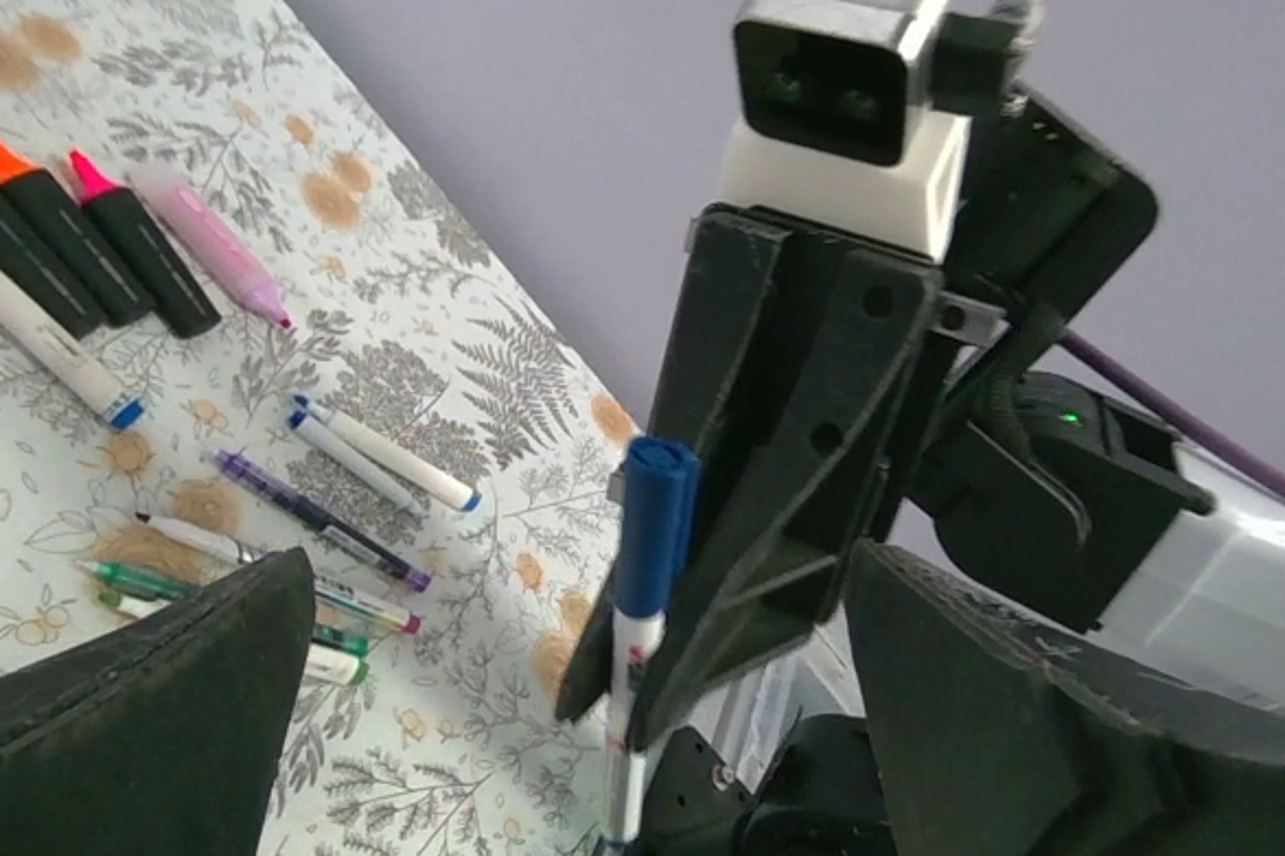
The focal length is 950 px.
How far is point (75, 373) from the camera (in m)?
0.37
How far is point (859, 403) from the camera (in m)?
0.21
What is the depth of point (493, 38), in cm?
62.5
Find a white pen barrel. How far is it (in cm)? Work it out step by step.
Location: (447, 491)
Edges: (326, 420), (474, 504)
Size in pixels = √((474 - 326)² + (504 - 420)²) = 170 px
True size ≈ 9.0 cm
Depth = focal length · true size / size in pixels = 950 · 9.0 / 170 = 50.3 cm
